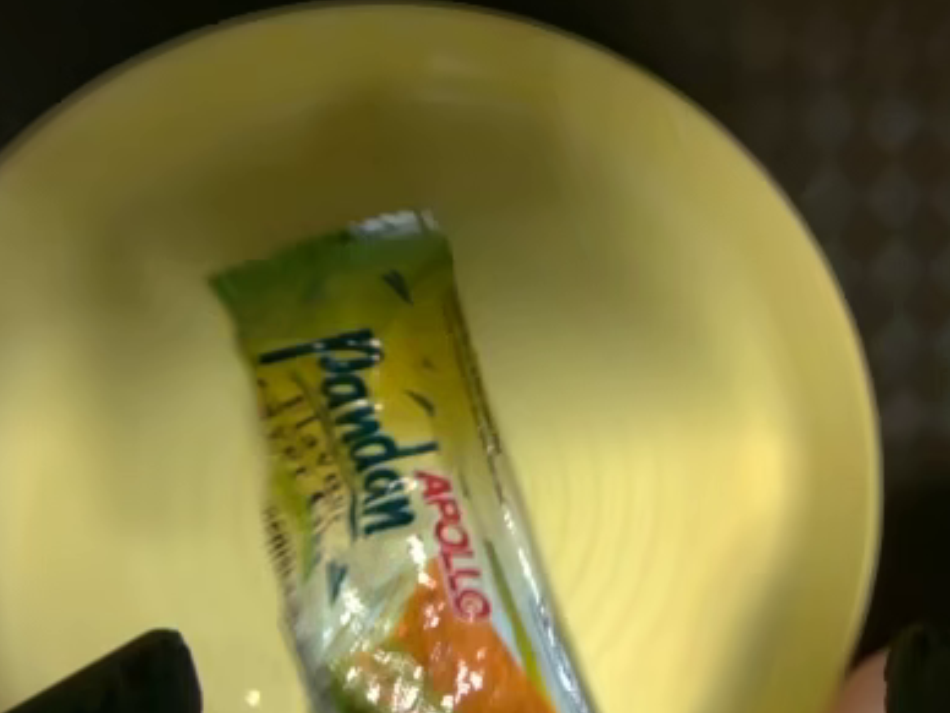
Alignment check: must the yellow-green-and-orange wrapper move left or right in the picture to be in line with the fixed gripper? right
Is the claw hovering to the right of the plate near (701,412)? Answer yes or no. no
Does pushing the gripper 30 mm ahead make its fingertips overshoot the yellow-green-and-orange wrapper? Answer yes or no. no
Would a 100 mm forward shift leave the gripper's fingertips beyond the plate near (701,412)? Answer yes or no. yes
